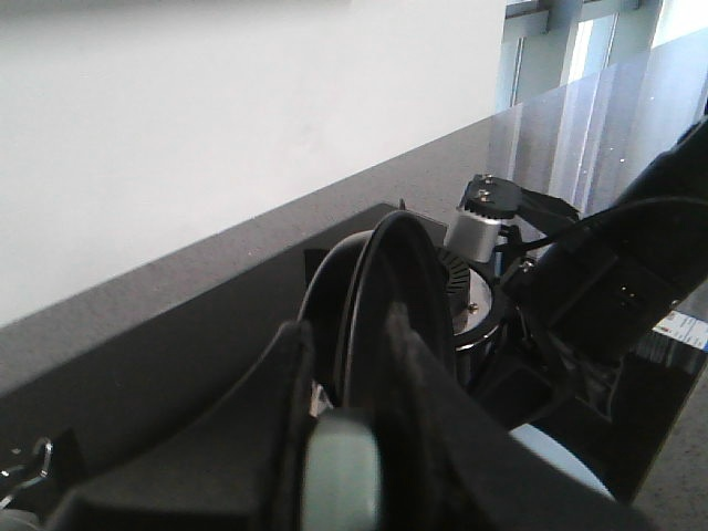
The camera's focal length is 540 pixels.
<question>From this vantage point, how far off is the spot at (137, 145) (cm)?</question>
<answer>Approx. 56.8 cm</answer>
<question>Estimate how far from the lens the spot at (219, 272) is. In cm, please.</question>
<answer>Approx. 62.3 cm</answer>
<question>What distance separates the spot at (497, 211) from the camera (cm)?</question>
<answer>Approx. 27.1 cm</answer>
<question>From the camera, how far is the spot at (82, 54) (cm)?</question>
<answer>Approx. 49.9 cm</answer>
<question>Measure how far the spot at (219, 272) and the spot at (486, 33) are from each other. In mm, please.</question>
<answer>Approx. 653 mm</answer>
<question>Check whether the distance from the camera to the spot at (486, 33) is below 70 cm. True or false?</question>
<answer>False</answer>
